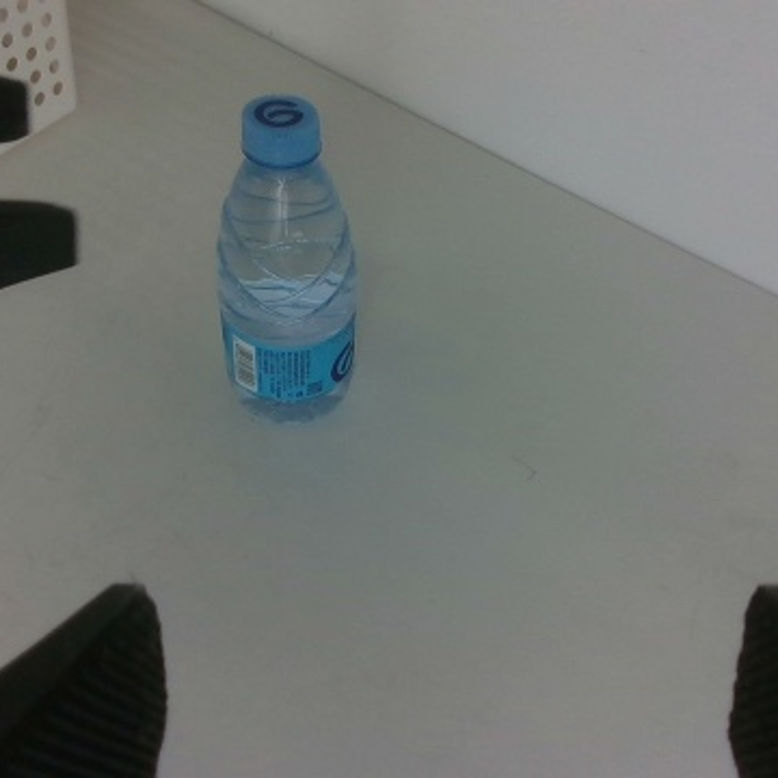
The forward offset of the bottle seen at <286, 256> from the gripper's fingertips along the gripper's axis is 31.2 cm.
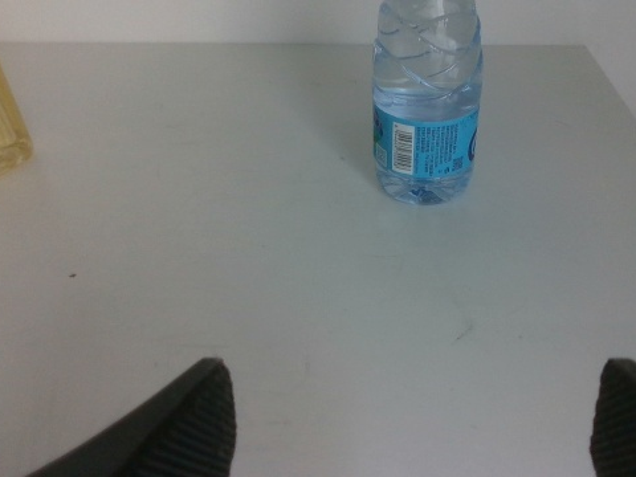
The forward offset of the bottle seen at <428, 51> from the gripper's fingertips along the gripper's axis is 23.5 cm.
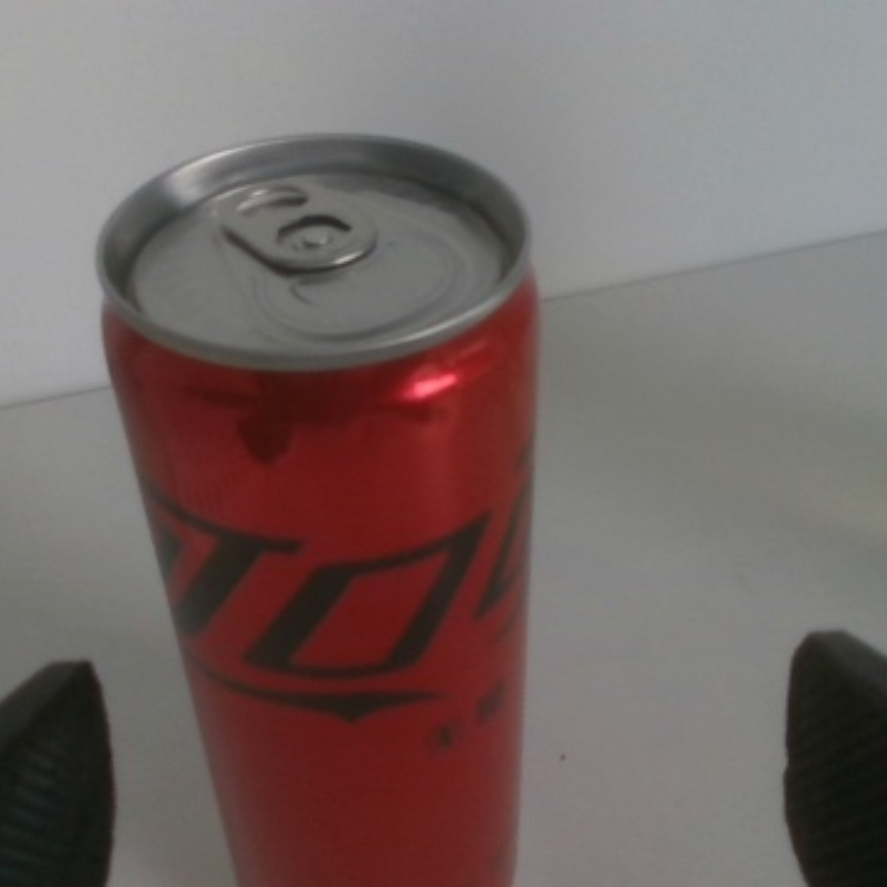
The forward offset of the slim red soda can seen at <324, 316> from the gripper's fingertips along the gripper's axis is 6.9 cm.
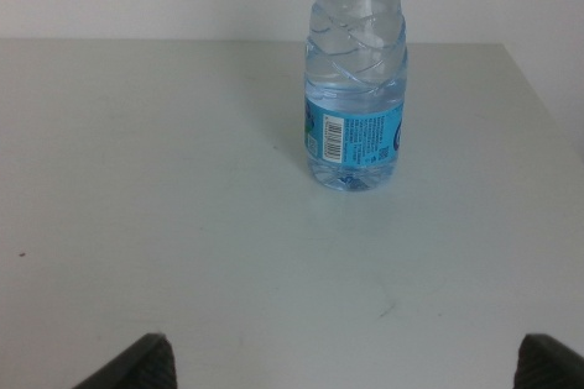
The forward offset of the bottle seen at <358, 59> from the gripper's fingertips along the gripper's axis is 23.5 cm.
